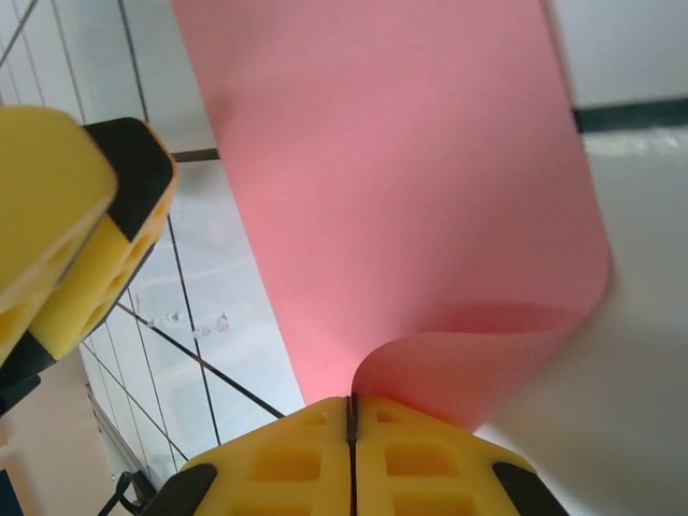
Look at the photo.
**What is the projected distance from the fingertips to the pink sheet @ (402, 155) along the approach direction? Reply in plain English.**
22 mm forward.

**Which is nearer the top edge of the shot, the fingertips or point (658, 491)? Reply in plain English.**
The fingertips are nearer the top of the shot than point (658, 491).

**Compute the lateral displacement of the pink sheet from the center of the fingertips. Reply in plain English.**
10 mm right or so.

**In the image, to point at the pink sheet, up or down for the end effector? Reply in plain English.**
Up, in the image.

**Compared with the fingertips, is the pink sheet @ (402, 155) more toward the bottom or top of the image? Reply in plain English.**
The pink sheet @ (402, 155) is nearer the top of the image than the fingertips.

